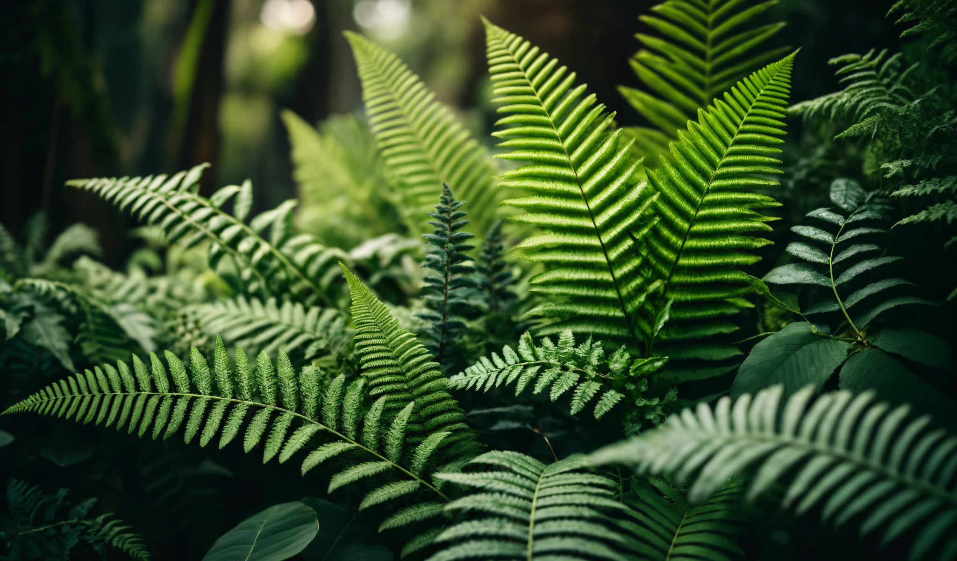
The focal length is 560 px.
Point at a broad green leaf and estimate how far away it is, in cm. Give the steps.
Position in the image: (789, 361)
Opposite edges: (734, 379), (849, 344)
Size in the image = sqrt((849 - 734)^2 + (379 - 344)^2) = 120 px
Actual size: about 10.7 cm
Distance from the camera = focal length * actual size / size in the image = 560 * 10.7 / 120 = 49.9 cm
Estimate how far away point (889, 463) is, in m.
0.347
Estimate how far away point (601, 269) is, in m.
0.568
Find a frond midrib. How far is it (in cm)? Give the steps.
Position in the image: (583, 195)
Opposite edges: (500, 32), (637, 339)
Size in the image = sqrt((637 - 500)^2 + (339 - 32)^2) = 336 px
Actual size: about 34.2 cm
Distance from the camera = focal length * actual size / size in the image = 560 * 34.2 / 336 = 57.0 cm
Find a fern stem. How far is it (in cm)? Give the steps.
Position in the image: (249, 403)
Opposite edges: (4, 411), (448, 499)
Size in the image = sqrt((448 - 4)^2 + (499 - 411)^2) = 453 px
Actual size: about 41.9 cm
Distance from the camera = focal length * actual size / size in the image = 560 * 41.9 / 453 = 51.8 cm
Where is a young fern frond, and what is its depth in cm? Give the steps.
Position in the image: (570, 192)
Opposite edges: (519, 37), (616, 342)
Size in the image = sqrt((616 - 519)^2 + (342 - 37)^2) = 320 px
Actual size: about 32.9 cm
Distance from the camera = focal length * actual size / size in the image = 560 * 32.9 / 320 = 57.6 cm
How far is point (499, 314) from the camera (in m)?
0.698
